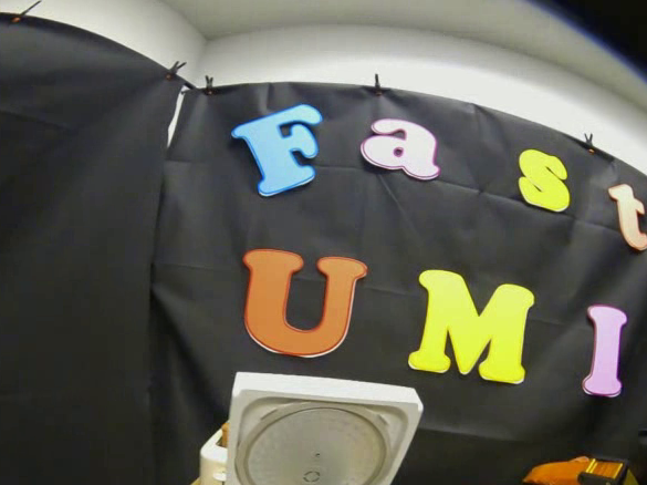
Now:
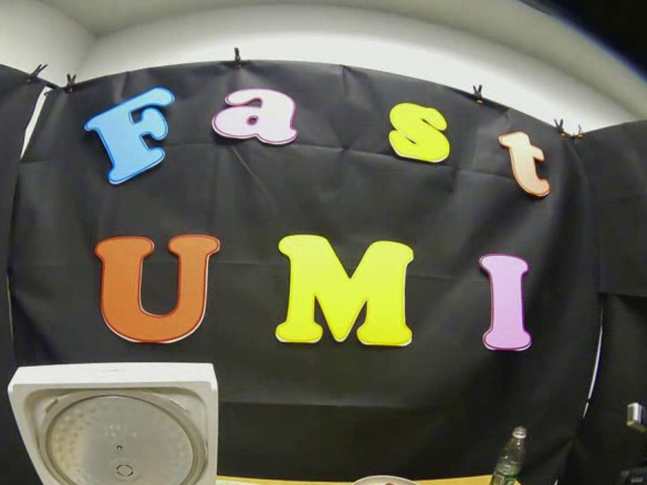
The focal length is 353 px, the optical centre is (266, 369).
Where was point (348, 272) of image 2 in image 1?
[478, 311]
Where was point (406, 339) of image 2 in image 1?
[520, 377]
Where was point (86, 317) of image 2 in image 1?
[228, 323]
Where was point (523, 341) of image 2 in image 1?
[615, 388]
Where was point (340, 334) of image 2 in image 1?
[464, 368]
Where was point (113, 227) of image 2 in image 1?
[262, 239]
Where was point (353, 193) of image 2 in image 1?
[486, 234]
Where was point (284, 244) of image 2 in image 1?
[424, 277]
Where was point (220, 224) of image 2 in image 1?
[366, 249]
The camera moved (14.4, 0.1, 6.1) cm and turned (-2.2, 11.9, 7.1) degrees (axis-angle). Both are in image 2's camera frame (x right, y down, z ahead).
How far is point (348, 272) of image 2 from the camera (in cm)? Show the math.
In image 1: (478, 311)
Lens distortion: too large to triangulate
Depth ~ 76.3 cm
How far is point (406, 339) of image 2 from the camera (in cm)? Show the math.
In image 1: (520, 377)
Lens distortion: too large to triangulate
Depth ~ 78.0 cm
